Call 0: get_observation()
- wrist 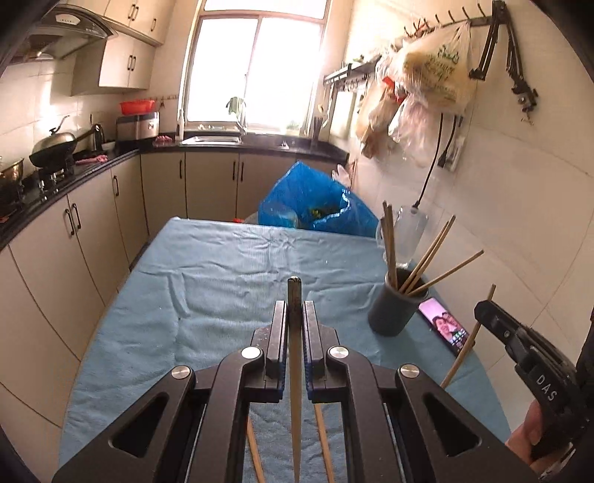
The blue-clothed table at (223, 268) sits 0.452 m from the camera.
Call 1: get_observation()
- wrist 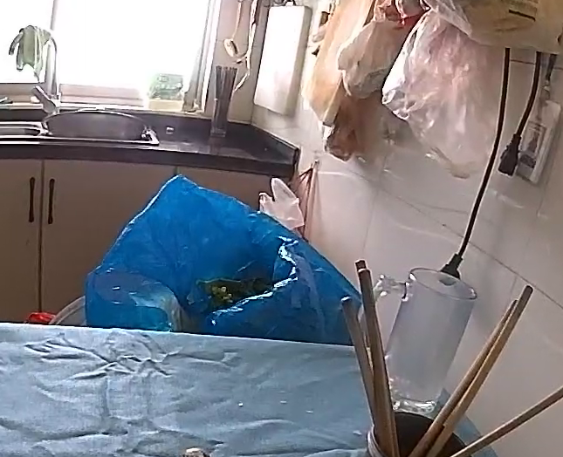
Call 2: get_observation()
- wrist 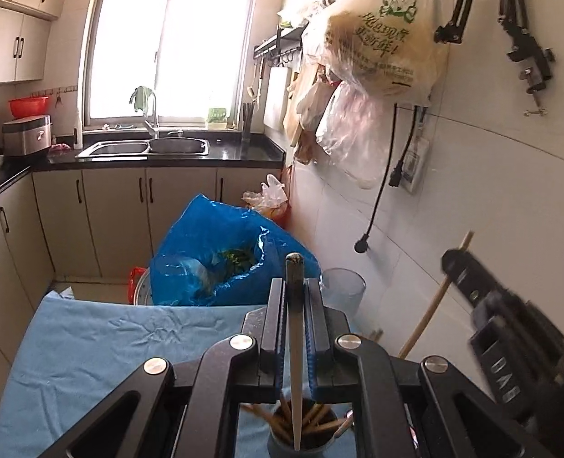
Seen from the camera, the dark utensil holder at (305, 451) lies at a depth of 0.246 m.
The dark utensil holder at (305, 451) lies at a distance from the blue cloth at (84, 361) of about 0.398 m.
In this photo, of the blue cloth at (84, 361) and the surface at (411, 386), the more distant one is the blue cloth at (84, 361).
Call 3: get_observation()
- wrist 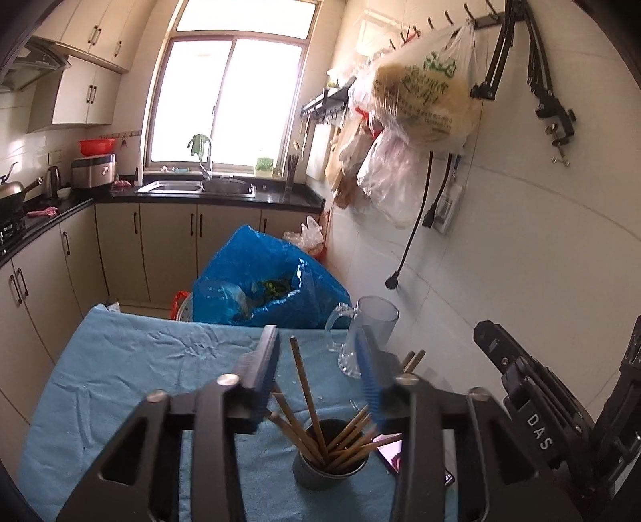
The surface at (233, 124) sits 1.577 m from the camera.
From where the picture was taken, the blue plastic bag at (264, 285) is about 0.796 m away.
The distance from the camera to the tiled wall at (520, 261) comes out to 0.319 m.
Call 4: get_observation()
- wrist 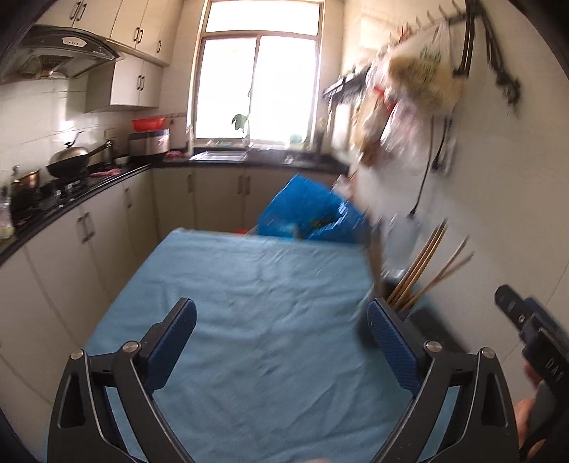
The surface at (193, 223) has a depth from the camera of 1.591 m.
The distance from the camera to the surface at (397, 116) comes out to 0.584 m.
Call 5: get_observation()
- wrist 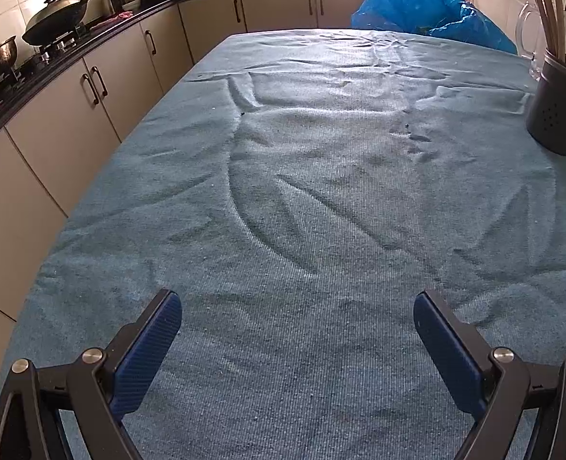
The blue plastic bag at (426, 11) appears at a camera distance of 0.570 m.
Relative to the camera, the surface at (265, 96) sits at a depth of 0.312 m.
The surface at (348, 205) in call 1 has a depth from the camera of 1.252 m.
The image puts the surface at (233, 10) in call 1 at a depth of 1.928 m.
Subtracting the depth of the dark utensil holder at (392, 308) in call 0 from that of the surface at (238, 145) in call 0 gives 1.015 m.
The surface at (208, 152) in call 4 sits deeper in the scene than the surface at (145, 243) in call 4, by 0.366 m.
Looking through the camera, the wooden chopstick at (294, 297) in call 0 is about 0.118 m away.
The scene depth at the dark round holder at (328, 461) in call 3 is 0.232 m.
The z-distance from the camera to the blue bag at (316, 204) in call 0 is 0.902 m.
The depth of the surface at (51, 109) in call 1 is 1.658 m.
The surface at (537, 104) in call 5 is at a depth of 0.210 m.
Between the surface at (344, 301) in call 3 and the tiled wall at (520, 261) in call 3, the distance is 0.529 m.
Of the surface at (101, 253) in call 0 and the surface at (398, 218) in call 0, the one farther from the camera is the surface at (101, 253) in call 0.
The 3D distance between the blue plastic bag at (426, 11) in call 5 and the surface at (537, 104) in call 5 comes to 0.594 m.
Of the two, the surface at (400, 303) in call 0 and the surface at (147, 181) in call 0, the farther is the surface at (147, 181) in call 0.
